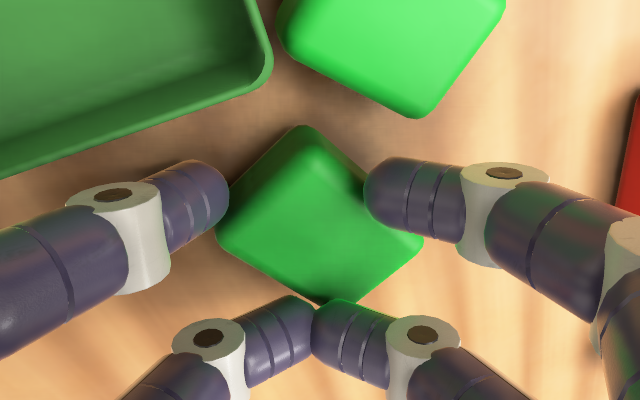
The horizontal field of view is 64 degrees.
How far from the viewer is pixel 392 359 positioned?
0.176 m

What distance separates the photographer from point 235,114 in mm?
187

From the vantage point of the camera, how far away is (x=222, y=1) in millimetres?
161

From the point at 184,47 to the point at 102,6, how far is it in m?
0.026

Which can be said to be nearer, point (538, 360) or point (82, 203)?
point (82, 203)

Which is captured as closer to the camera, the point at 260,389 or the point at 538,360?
the point at 260,389

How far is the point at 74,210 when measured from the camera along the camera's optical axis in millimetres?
137

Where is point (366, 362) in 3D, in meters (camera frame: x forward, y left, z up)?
(0.182, -0.016, -0.057)

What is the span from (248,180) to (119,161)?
4.7 centimetres

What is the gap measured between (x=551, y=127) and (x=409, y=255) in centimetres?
8.4

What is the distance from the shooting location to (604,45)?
0.205 meters

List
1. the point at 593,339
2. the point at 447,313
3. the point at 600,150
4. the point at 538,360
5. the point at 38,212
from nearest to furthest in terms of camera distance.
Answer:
the point at 593,339
the point at 38,212
the point at 600,150
the point at 447,313
the point at 538,360

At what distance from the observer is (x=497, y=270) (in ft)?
0.894

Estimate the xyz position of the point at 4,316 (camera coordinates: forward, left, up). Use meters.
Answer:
(0.113, 0.069, -0.026)

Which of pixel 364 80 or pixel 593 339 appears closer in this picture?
pixel 593 339

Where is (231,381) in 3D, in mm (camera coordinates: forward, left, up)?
(177, 30, -62)

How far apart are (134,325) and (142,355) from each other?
22 mm

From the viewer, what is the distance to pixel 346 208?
0.188 metres

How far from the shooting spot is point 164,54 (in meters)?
0.166

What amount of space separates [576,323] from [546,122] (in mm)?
160

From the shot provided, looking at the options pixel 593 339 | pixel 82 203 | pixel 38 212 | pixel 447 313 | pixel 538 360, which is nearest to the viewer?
pixel 593 339

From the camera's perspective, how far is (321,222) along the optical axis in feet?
0.622
